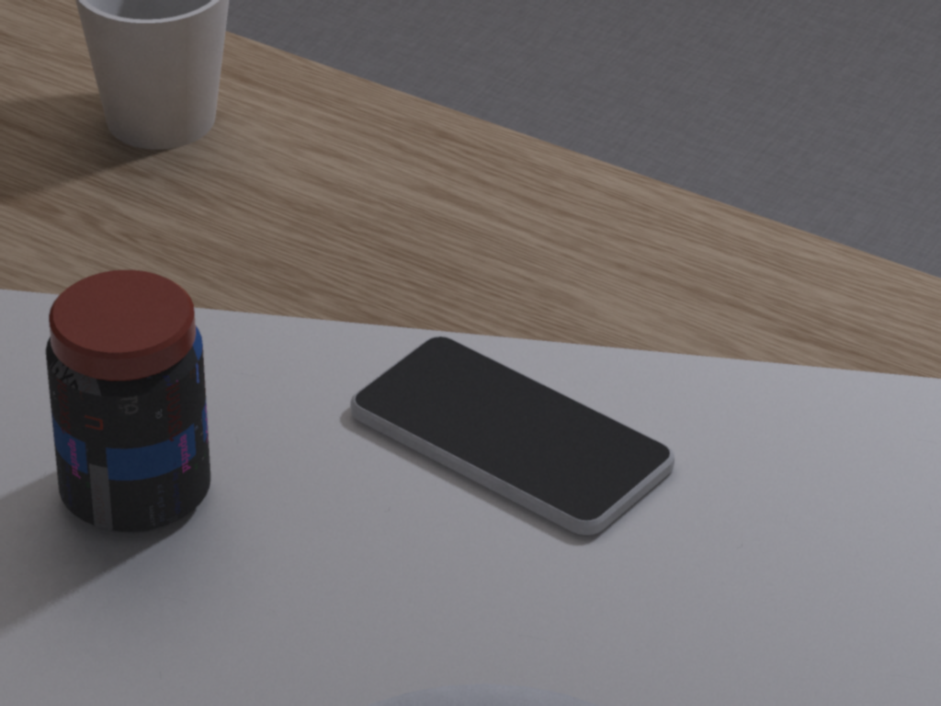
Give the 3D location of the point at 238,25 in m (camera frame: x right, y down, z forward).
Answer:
(-0.220, -0.310, 3.317)

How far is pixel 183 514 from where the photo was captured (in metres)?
1.520

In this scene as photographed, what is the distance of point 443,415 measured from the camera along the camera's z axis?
5.159ft

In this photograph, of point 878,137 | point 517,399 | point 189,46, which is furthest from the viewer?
point 878,137

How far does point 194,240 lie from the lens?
1.692m

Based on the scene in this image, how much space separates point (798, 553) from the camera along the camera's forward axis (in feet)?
4.959

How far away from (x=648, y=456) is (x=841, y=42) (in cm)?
179.5

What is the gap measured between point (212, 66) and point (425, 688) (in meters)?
0.417

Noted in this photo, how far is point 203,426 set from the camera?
151.1 cm

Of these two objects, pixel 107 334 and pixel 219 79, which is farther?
pixel 219 79

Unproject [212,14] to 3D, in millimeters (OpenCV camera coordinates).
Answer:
(-126, -165, 1709)

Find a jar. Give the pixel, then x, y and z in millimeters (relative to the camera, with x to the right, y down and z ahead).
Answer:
(128, 401), at (-144, 20, 1470)

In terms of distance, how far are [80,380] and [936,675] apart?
378mm

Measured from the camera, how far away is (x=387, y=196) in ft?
5.645

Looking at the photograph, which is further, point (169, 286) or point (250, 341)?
point (250, 341)

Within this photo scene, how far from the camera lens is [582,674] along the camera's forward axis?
4.765ft

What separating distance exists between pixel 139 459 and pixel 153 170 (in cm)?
28.3

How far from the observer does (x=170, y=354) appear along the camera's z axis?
4.820ft
